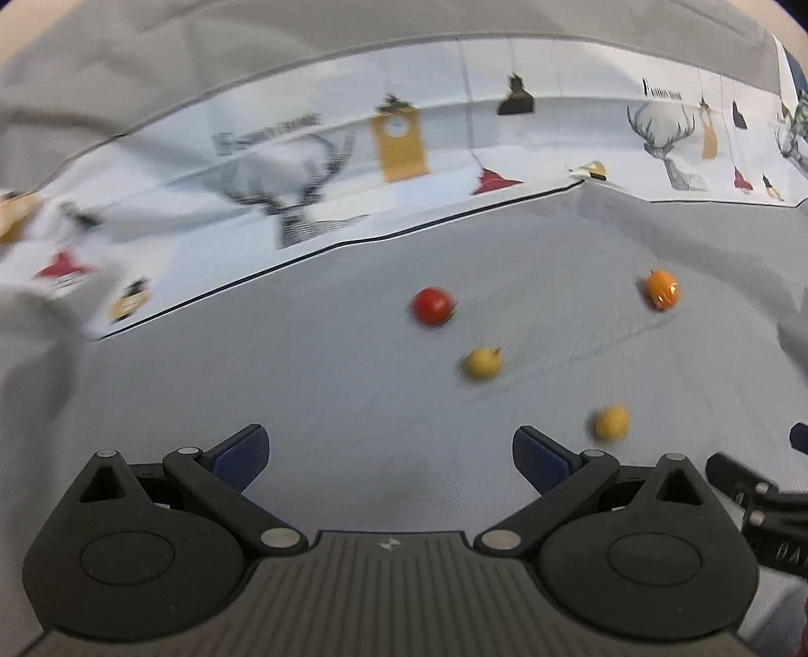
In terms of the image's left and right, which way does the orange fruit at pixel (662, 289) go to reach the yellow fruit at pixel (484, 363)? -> left
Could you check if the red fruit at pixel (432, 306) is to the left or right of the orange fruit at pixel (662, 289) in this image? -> left
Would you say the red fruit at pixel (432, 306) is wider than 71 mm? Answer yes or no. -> No.
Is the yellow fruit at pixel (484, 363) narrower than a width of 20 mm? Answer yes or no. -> No.
